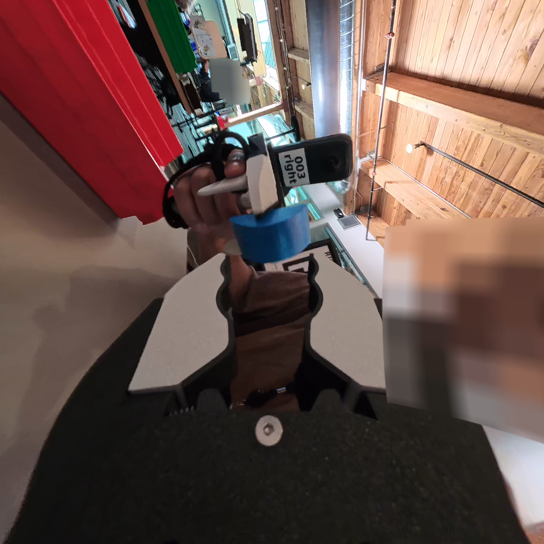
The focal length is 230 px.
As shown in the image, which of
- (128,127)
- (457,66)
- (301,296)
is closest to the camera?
(128,127)

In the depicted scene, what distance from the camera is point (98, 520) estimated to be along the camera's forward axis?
1.49 inches

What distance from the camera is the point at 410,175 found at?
369.9 cm

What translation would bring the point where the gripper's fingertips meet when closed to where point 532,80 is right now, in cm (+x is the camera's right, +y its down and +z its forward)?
(221.1, -161.5, 179.1)

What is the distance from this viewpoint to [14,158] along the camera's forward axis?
0.223 metres

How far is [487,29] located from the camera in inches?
83.08

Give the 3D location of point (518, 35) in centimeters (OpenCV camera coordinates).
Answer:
(207.3, -198.7, 192.1)

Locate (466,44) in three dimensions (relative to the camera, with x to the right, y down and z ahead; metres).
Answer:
(1.974, -2.304, 2.313)

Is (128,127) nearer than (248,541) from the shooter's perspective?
No

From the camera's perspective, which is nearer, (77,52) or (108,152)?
(77,52)

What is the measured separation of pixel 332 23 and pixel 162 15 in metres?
3.323

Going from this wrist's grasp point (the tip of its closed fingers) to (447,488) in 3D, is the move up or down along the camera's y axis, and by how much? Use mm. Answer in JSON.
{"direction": "down", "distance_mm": 49}

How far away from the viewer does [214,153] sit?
0.207 metres

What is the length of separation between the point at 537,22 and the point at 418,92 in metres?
0.983

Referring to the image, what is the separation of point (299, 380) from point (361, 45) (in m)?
4.164

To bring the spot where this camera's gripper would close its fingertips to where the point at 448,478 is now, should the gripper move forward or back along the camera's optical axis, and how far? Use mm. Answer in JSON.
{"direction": "back", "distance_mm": 100}

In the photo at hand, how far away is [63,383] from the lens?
0.197 metres

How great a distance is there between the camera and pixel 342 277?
0.104m

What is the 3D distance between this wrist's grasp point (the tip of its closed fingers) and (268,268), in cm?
75.8

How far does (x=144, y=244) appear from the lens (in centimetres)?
40.7

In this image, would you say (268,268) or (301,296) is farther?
(268,268)

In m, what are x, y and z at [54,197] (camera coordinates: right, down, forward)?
(-0.241, -0.082, 0.253)

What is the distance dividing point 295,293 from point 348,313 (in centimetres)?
43.2

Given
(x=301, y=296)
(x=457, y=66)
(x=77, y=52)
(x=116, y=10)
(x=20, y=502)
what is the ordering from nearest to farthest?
(x=20, y=502), (x=77, y=52), (x=301, y=296), (x=116, y=10), (x=457, y=66)

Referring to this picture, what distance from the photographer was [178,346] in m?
0.072

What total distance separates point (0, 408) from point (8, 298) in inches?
3.11

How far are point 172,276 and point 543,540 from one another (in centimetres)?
60.7
